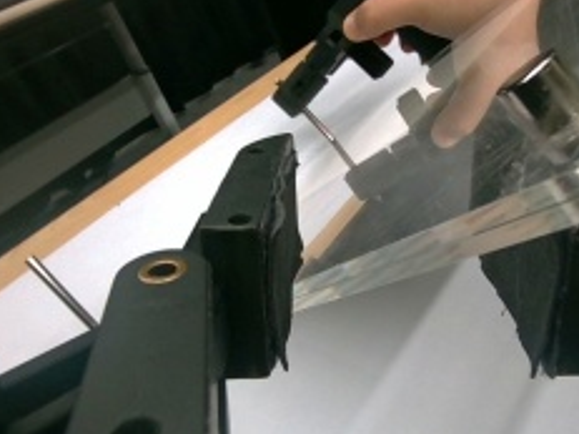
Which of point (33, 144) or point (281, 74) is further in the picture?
point (33, 144)

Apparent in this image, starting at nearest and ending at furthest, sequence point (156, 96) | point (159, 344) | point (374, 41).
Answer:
1. point (159, 344)
2. point (374, 41)
3. point (156, 96)

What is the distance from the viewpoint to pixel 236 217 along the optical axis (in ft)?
0.291

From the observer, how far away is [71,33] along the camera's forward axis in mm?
1853

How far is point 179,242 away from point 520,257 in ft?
1.069

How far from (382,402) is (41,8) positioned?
1260 millimetres

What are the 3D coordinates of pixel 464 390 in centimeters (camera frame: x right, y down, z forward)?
(7.3, 7.2, 22.1)

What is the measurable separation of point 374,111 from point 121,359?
1.396 feet

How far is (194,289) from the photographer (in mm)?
77

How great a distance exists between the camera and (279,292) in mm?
97

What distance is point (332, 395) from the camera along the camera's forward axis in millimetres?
244

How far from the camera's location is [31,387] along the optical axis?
2.92 inches

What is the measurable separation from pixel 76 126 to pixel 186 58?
0.673 metres

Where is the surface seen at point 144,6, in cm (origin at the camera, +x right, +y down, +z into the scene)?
(-55.2, -81.2, 214.3)

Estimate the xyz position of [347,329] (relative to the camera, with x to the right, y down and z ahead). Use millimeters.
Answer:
(30, 56, 272)

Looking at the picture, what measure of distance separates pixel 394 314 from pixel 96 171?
204.3 cm

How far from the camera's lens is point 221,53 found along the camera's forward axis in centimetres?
245.1

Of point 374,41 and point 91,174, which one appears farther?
point 91,174

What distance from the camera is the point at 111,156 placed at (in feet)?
6.933

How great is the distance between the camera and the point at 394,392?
0.233m

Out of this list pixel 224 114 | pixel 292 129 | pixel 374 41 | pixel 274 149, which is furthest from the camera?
pixel 224 114

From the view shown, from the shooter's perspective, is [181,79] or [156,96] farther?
[181,79]

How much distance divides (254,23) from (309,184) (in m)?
2.311
